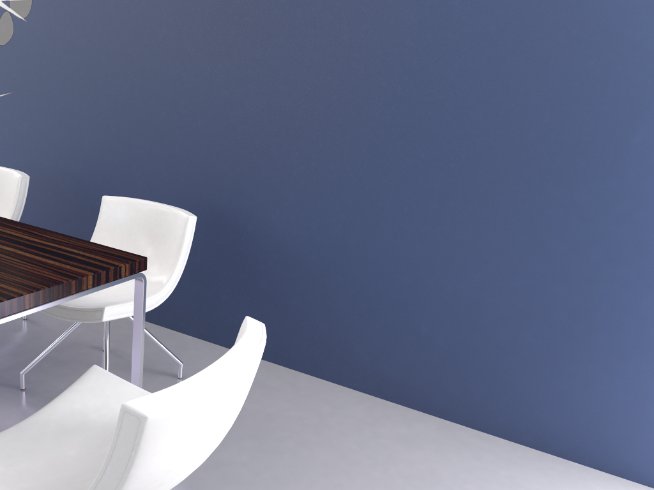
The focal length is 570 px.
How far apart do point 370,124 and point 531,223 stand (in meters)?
0.80

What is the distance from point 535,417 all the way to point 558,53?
1.50 m

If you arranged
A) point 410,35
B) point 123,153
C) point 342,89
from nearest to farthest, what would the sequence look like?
point 410,35, point 342,89, point 123,153

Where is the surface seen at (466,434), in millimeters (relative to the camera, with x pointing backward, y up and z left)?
(-2529, -845, -623)

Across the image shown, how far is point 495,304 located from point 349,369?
0.79 m

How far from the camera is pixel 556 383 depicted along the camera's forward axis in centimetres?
239

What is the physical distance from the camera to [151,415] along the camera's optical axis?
1017mm

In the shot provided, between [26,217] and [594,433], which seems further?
[26,217]

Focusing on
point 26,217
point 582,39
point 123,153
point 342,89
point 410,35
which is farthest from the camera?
point 26,217

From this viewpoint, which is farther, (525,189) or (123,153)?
(123,153)

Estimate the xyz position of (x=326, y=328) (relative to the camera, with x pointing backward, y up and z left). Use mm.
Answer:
(-2788, -413, 5)

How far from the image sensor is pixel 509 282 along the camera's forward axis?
7.83 feet

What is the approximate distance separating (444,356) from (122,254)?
147 centimetres

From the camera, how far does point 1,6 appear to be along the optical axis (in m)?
3.25

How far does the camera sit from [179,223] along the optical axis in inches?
98.7

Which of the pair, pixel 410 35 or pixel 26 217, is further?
pixel 26 217

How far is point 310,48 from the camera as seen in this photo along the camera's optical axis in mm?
2547

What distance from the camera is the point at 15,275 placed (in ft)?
5.26

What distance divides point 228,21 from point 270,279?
4.15 ft

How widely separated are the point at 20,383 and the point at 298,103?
5.77ft

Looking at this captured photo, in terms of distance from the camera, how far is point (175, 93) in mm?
2883

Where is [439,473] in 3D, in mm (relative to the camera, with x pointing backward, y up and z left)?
(-2235, -901, -445)

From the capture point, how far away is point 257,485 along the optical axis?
2.04 metres
